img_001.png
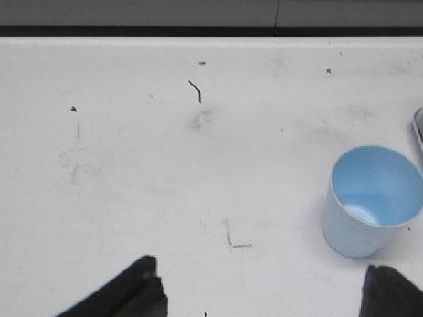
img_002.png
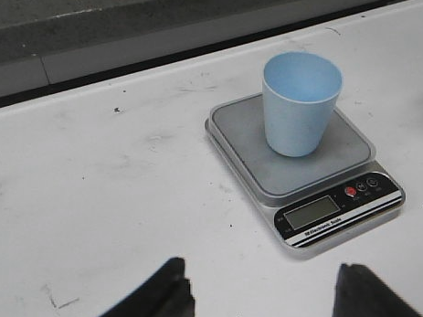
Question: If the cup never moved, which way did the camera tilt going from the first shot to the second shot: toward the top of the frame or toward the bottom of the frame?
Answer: toward the bottom of the frame

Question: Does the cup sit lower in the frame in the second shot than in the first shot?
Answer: no

